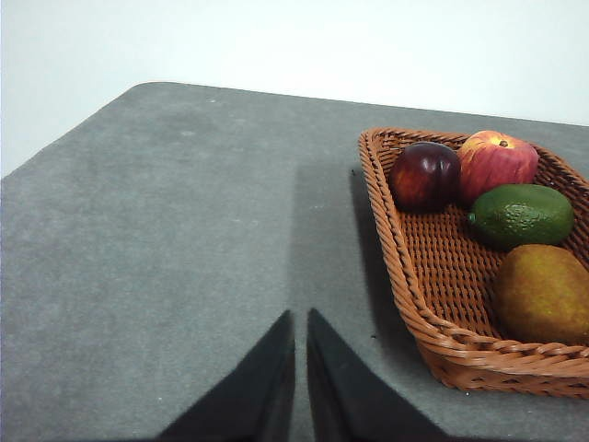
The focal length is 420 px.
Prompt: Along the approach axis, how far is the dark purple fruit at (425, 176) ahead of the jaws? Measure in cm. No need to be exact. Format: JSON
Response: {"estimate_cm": 25}

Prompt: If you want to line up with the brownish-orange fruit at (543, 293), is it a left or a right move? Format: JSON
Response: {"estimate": "right"}

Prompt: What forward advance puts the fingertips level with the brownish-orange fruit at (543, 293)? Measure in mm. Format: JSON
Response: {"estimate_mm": 107}

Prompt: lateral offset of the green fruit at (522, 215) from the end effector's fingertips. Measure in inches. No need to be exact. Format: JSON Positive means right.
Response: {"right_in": 7}

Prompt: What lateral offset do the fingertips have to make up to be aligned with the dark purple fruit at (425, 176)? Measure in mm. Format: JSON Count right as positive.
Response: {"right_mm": 106}

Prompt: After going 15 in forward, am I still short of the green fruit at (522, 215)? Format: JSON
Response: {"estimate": false}

